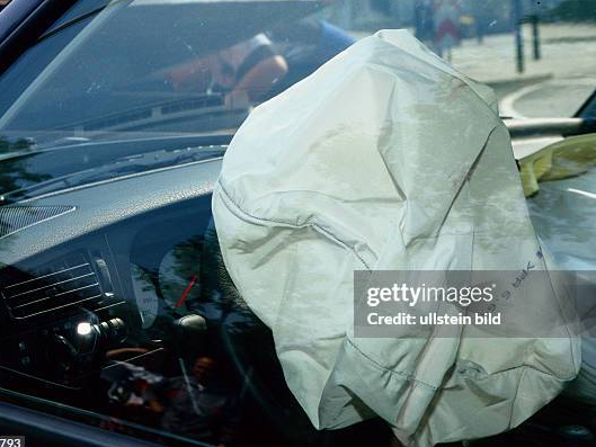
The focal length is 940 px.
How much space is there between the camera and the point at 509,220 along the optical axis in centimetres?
136

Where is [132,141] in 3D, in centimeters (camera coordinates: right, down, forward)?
(-34, -17, 190)

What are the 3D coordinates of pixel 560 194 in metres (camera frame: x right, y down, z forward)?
(0.50, -0.06, 1.80)

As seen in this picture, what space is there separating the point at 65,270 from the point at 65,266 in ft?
0.06

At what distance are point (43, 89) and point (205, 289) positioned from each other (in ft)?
1.53

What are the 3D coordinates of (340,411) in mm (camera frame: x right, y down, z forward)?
(60, 264, 1318)

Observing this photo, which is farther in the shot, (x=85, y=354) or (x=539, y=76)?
(x=539, y=76)

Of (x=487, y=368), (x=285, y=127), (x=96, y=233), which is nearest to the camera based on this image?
(x=487, y=368)

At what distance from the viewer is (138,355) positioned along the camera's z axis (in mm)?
1578

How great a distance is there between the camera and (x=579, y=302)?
1.41 meters

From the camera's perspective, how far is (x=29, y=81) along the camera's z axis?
1630mm

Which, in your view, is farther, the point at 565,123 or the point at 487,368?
the point at 565,123

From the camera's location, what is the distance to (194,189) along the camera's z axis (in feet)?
6.29

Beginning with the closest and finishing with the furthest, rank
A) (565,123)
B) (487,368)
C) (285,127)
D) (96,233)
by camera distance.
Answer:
(487,368)
(285,127)
(96,233)
(565,123)

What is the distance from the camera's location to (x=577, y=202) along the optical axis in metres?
1.77

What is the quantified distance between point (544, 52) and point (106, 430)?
1143 mm

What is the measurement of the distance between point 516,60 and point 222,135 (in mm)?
611

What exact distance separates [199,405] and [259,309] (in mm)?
180

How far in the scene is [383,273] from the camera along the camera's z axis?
128 cm

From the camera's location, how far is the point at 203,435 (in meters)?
1.41

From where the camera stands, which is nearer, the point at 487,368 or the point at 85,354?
the point at 487,368

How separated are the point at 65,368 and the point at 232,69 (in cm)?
65

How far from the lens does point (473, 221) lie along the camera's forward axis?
1338mm
